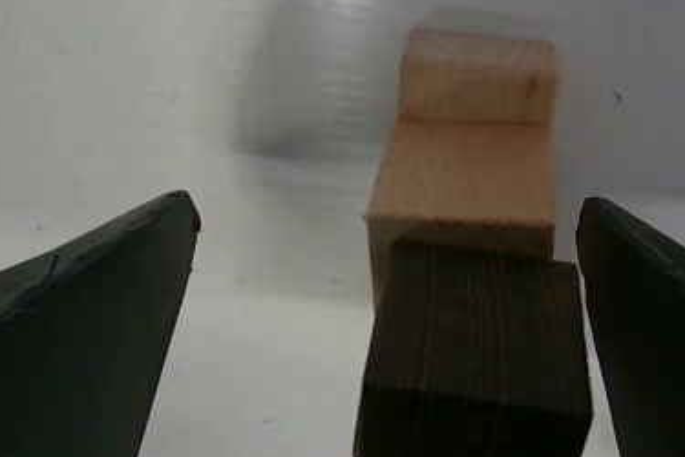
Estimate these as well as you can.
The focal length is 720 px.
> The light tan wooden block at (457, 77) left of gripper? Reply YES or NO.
NO.
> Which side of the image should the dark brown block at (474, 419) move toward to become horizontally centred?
Left.
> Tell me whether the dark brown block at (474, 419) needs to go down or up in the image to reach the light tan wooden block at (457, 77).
Up.
